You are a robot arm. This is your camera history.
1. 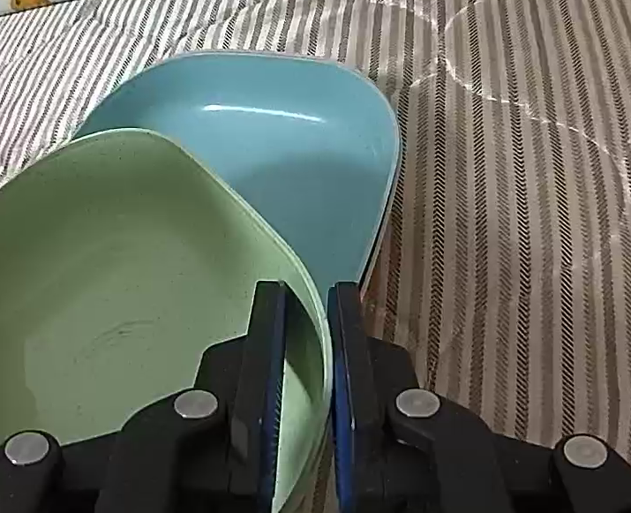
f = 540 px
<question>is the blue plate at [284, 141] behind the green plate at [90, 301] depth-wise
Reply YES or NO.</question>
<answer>YES</answer>
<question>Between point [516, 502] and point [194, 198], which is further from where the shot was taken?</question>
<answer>point [194, 198]</answer>
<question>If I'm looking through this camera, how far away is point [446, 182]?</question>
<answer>0.21 m</answer>
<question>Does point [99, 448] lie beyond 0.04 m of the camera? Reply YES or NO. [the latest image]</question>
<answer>YES</answer>
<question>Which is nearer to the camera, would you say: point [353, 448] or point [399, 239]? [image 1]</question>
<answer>point [353, 448]</answer>
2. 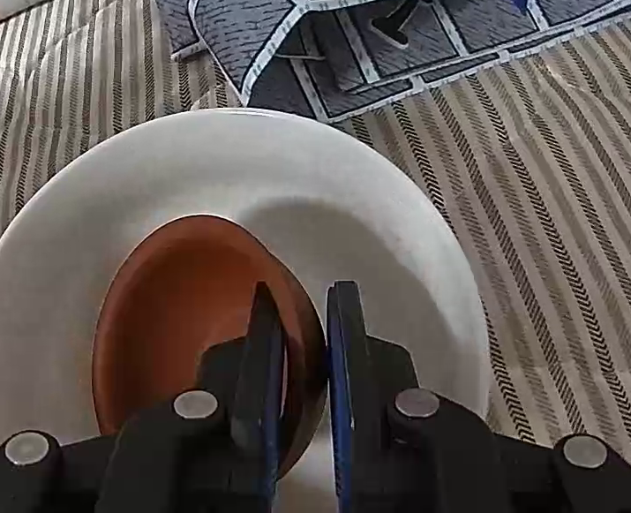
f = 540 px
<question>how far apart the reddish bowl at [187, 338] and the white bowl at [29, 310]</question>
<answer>0.04 m</answer>
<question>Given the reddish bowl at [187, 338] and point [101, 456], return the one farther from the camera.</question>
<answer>the reddish bowl at [187, 338]</answer>
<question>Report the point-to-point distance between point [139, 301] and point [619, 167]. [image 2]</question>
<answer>0.16 m</answer>
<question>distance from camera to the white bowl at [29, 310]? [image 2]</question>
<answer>0.13 m</answer>
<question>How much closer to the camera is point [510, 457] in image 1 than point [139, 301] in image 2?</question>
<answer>0.05 m</answer>
